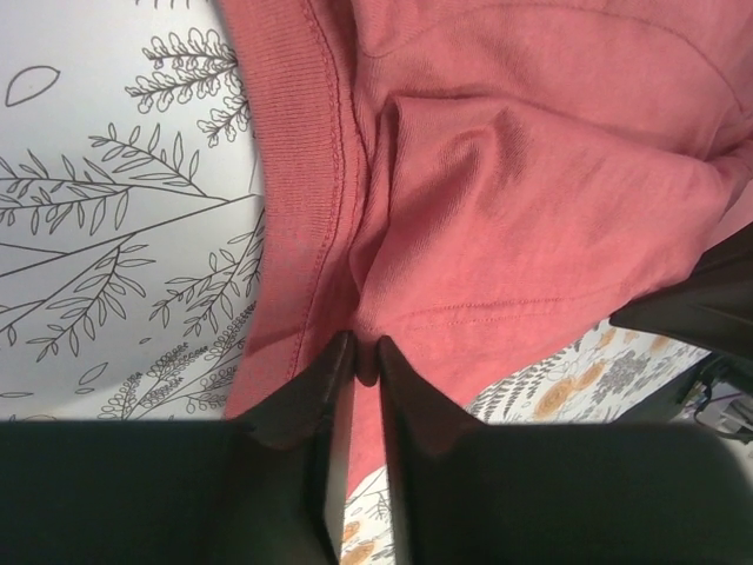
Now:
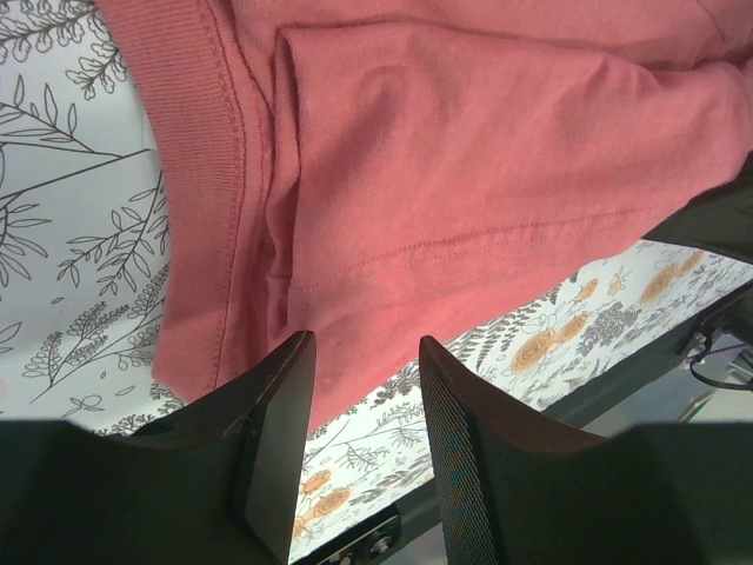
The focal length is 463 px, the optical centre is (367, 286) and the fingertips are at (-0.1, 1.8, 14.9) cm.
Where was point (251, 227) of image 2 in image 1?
[332, 272]
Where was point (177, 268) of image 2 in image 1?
[261, 305]
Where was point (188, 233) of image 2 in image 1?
[277, 273]
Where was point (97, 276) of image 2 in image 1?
[185, 316]
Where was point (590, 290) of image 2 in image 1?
[608, 338]
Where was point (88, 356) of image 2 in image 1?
[161, 398]
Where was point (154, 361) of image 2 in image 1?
[223, 404]
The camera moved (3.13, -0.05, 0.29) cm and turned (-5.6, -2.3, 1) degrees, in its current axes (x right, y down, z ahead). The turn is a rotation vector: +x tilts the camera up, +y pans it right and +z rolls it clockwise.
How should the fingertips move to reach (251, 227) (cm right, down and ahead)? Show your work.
Same point in image 1: (332, 272)
Lens distortion: small
Without the rotation = (332, 272) rotated by (5.6, 2.3, -1) degrees = (350, 227)
Disparity in x = 350 − 251 = 99 px
Pixels from centre = 350 − 367 = -17 px
Depth = (focal length × move right − pixels from centre × move ahead) / disparity = (463 × 3.13 − (-17) × 0.29) / 99 = (1449.19 − (-4.93)) / 99 = 1454.12 / 99 = 14.7 cm
Right of the camera = (x − centre x) × depth / focal length = (251 − 367) × 14.7 / 463 = -3.7 cm
Down from the camera = (y − centre y) × depth / focal length = (227 − 286) × 14.7 / 463 = -1.9 cm
Offset = (right, down, depth) − fingertips = (-3.7, -1.9, 14.7) − (-0.1, 1.8, 14.9) = (-3.6, -3.7, -0.2) cm
Would closing now pinch that exact spot? no
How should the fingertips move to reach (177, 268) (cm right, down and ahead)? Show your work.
Same point in image 1: (261, 305)
Lens distortion: small
Without the rotation = (261, 305) rotated by (5.6, 2.3, -1) degrees = (280, 261)
Disparity in x = 280 − 177 = 103 px
Pixels from centre = 280 − 367 = -87 px
Depth = (focal length × move right − pixels from centre × move ahead) / disparity = (463 × 3.13 − (-87) × 0.29) / 103 = (1449.19 − (-25.23)) / 103 = 1474.42 / 103 = 14.3 cm
Right of the camera = (x − centre x) × depth / focal length = (177 − 367) × 14.3 / 463 = -5.9 cm
Down from the camera = (y − centre y) × depth / focal length = (268 − 286) × 14.3 / 463 = -0.6 cm
Offset = (right, down, depth) − fingertips = (-5.9, -0.6, 14.3) − (-0.1, 1.8, 14.9) = (-5.8, -2.4, -0.6) cm
Would closing now pinch that exact spot? no
